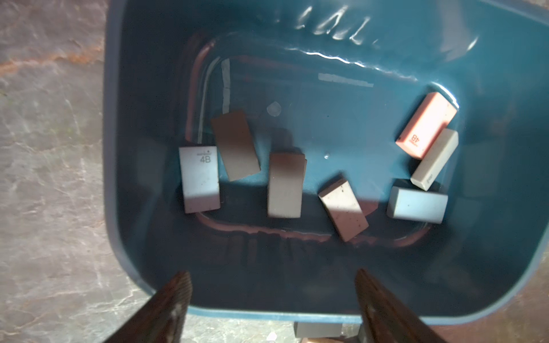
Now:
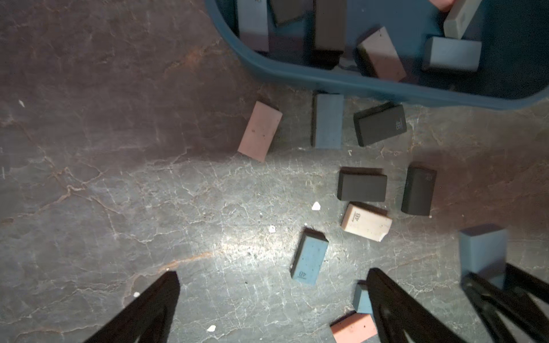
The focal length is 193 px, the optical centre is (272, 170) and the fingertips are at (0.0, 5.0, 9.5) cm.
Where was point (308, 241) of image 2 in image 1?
out of view
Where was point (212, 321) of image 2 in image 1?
out of view
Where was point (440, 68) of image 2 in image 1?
[405, 219]
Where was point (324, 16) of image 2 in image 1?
[278, 193]
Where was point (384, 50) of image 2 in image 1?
[346, 205]
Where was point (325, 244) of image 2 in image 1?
out of view
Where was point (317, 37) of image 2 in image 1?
[271, 207]
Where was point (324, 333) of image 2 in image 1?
out of view
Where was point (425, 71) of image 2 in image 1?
[390, 217]
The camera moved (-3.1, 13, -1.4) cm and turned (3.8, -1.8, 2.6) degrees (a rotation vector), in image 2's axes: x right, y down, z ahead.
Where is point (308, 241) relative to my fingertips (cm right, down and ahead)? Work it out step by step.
Match in image 1: out of view, so can't triangulate
Estimated depth ≈ 18.6 cm
Right of the camera ≈ 3.4 cm
Down from the camera ≈ 6.5 cm
Offset = (right, down, depth) - fingertips = (3.4, 6.5, 18.6) - (0.0, 5.0, 9.5) = (3.4, 1.5, 9.1) cm
Is that point where the fingertips would close? no
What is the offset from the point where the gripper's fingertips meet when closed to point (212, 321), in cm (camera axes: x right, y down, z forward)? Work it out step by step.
Match in image 1: out of view, so can't triangulate
Estimated depth ≈ 19.6 cm
Right of the camera ≈ -6.1 cm
Down from the camera ≈ 14.5 cm
Offset = (right, down, depth) - fingertips = (-6.1, 14.5, 19.6) - (0.0, 5.0, 9.5) = (-6.1, 9.5, 10.1) cm
Is that point where the fingertips would close? no
